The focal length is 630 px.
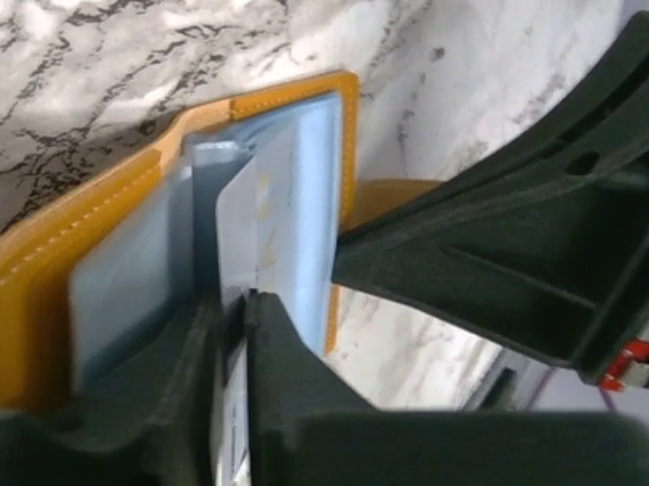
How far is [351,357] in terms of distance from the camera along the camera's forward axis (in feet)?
0.871

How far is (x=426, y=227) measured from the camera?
19.4cm

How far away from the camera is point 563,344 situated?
0.658 ft

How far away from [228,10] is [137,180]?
0.055 meters

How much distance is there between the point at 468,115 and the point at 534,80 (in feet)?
0.342

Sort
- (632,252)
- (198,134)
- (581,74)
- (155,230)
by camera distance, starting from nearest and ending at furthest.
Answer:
(155,230)
(198,134)
(632,252)
(581,74)

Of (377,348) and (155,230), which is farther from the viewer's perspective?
(377,348)

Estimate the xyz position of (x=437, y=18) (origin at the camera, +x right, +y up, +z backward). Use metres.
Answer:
(0.043, 0.086, -0.242)

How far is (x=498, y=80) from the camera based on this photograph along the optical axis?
32.4 cm

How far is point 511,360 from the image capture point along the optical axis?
563mm

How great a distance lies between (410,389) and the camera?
348 mm

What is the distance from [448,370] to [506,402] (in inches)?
7.94

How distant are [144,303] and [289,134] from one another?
7.2 cm

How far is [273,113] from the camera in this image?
0.163 m

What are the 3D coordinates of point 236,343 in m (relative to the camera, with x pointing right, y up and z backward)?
(-0.019, -0.022, -0.135)

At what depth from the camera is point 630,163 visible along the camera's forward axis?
17.5 centimetres

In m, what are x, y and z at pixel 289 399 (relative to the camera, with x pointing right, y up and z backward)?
(-0.005, -0.020, -0.083)

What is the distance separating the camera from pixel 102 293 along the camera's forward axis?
0.099m

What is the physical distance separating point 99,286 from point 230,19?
0.078 metres

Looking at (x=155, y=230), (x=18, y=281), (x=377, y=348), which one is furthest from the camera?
(x=377, y=348)

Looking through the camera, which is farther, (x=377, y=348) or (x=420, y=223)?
(x=377, y=348)

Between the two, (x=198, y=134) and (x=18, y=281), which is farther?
(x=198, y=134)
